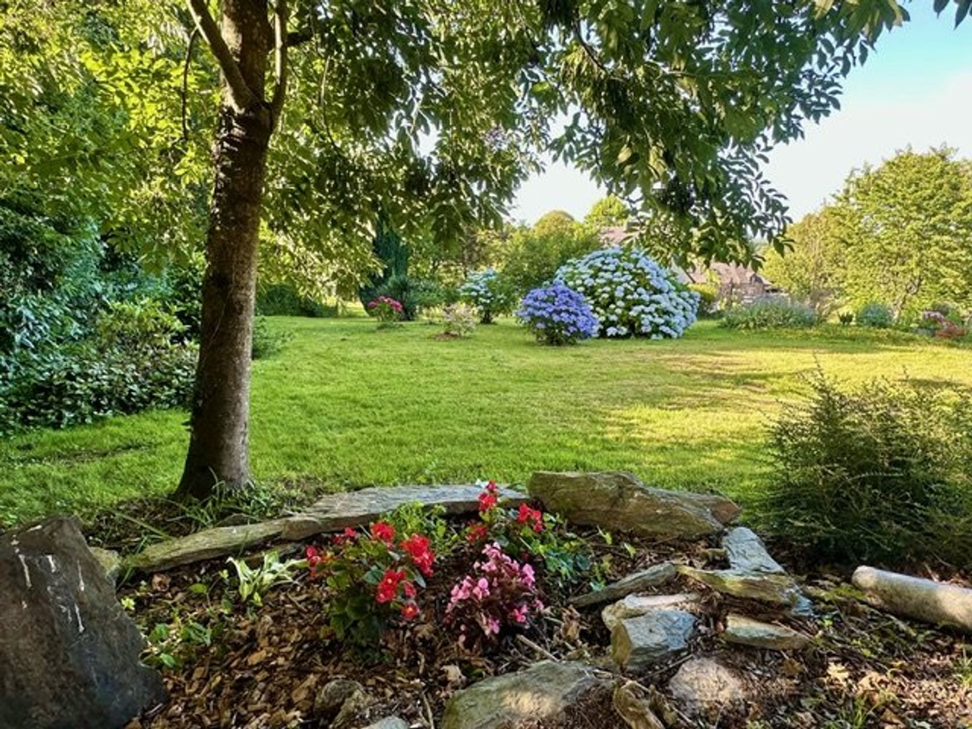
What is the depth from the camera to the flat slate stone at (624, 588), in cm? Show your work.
Edges: (574, 607), (678, 567)
True span across the view: about 35.7 cm
Span in the image = sqrt((678 - 574)^2 + (607 - 567)^2) = 111 px
Focal length: about 570 px
Depth = focal length * true span / span in the image = 570 * 35.7 / 111 = 183.3 cm
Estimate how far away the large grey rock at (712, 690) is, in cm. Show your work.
Edges: (667, 687), (748, 686)
True span across the view: about 18.7 cm
Span in the image = sqrt((748 - 667)^2 + (687 - 686)^2) = 81 px
Depth = focal length * true span / span in the image = 570 * 18.7 / 81 = 131.6 cm
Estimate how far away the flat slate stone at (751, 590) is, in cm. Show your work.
Edges: (679, 566), (808, 601)
True span across the view: about 39.7 cm
Span in the image = sqrt((808 - 679)^2 + (601 - 566)^2) = 134 px
Depth = focal length * true span / span in the image = 570 * 39.7 / 134 = 168.9 cm
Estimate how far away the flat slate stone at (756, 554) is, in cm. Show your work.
Edges: (722, 536), (786, 573)
True span across the view: about 26.6 cm
Span in the image = sqrt((786 - 722)^2 + (573 - 536)^2) = 74 px
Depth = focal length * true span / span in the image = 570 * 26.6 / 74 = 204.9 cm
